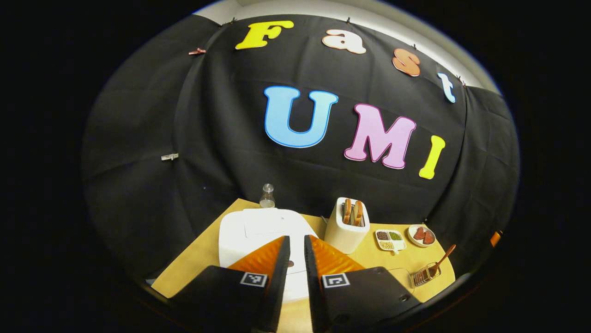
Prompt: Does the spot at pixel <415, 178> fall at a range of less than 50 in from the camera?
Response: yes

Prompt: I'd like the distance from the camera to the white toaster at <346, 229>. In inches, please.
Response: approximately 15.9 in

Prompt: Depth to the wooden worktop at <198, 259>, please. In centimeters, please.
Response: approximately 30.6 cm

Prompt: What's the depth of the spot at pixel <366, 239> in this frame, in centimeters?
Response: approximately 53.2 cm

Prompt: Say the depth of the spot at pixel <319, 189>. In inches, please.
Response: approximately 27.7 in

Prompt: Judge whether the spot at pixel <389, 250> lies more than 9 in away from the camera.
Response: yes

